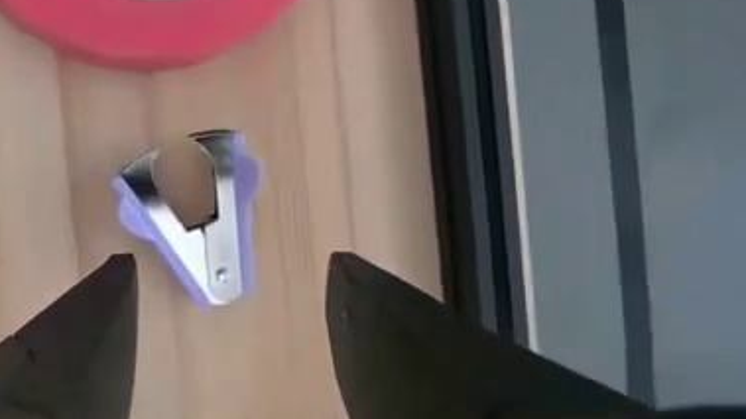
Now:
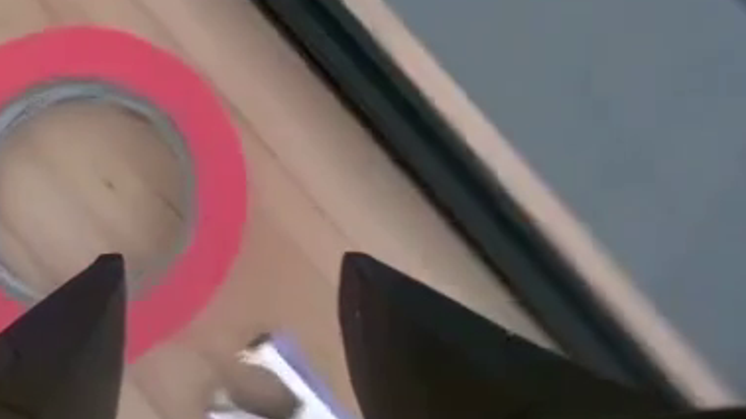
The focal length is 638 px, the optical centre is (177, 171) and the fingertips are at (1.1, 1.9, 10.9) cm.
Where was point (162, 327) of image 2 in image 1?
[127, 54]
